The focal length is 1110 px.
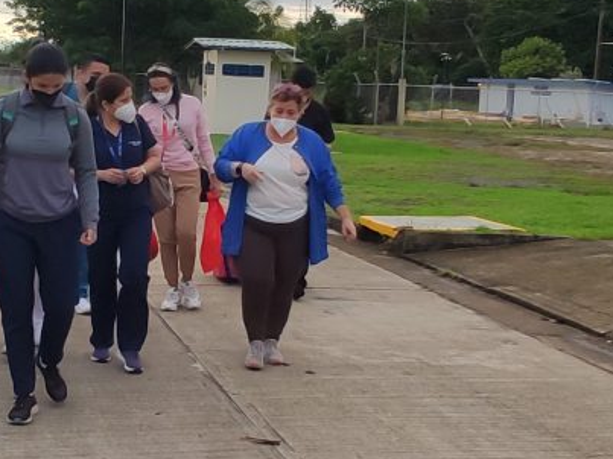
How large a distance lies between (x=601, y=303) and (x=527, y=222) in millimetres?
4489

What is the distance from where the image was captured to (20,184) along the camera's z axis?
5.30 m

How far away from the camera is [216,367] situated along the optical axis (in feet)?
22.1

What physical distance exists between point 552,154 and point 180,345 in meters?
24.7

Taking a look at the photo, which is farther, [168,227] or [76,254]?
[168,227]

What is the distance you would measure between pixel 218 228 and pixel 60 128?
4.00 metres

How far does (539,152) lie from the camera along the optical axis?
31264mm

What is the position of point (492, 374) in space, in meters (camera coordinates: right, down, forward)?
(1.13, 0.89, 6.96)

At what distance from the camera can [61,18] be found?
137ft

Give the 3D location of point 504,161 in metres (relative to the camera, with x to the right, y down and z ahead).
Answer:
(4.63, -1.60, 26.46)

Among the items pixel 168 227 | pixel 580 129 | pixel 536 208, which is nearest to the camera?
pixel 168 227

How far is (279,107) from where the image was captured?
670 centimetres

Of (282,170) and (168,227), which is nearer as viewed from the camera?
(282,170)

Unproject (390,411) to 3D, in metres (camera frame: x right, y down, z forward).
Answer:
(0.44, 0.97, 6.02)

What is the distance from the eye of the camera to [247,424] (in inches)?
222

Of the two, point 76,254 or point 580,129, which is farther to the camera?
point 580,129

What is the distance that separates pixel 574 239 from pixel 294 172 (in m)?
6.29

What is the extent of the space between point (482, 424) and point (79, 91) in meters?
3.92

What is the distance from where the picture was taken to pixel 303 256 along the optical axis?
680 cm

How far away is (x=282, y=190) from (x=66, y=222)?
1.61 meters

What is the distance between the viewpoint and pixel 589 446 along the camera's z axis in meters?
5.66

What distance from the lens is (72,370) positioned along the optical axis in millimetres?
6538

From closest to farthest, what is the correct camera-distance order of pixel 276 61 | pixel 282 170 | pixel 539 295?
pixel 282 170 → pixel 539 295 → pixel 276 61
